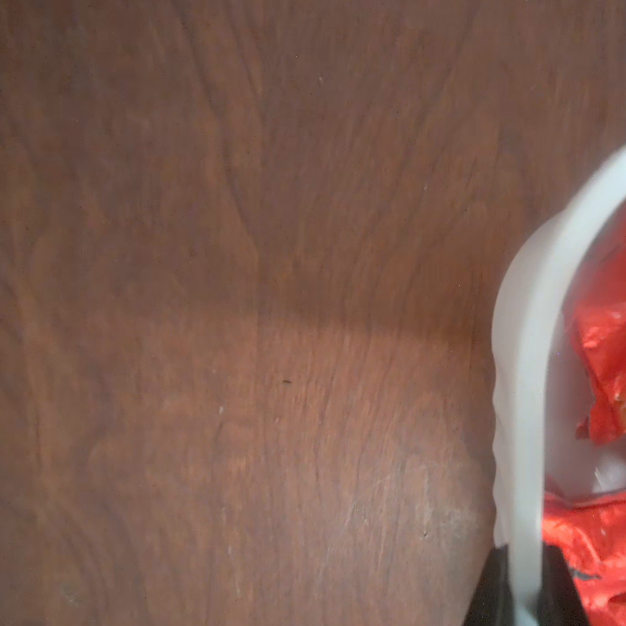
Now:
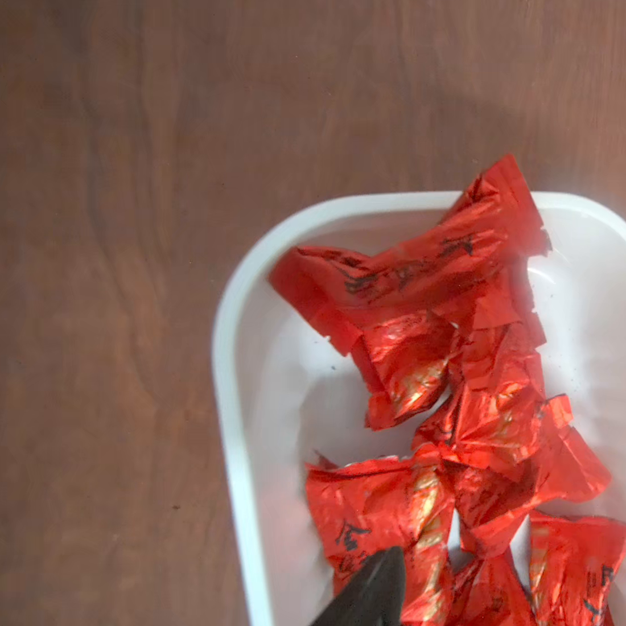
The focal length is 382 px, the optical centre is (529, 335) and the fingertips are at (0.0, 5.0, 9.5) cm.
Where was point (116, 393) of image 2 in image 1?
[211, 230]
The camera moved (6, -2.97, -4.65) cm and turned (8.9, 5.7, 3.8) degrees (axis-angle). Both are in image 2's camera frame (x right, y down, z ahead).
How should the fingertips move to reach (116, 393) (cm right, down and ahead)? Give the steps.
Same point in image 1: (211, 230)
Lens distortion: small, but non-square pixels can throw off triangulation
Depth by eye: about 16.3 cm
Right of the camera: about -17.7 cm
Down from the camera: about 2.3 cm
From the fingertips = (right, down, depth) - fingertips = (-17.7, 2.3, 16.3) - (0.0, 5.0, 9.5) = (-17.7, -2.7, 6.8) cm
Between the fingers? no
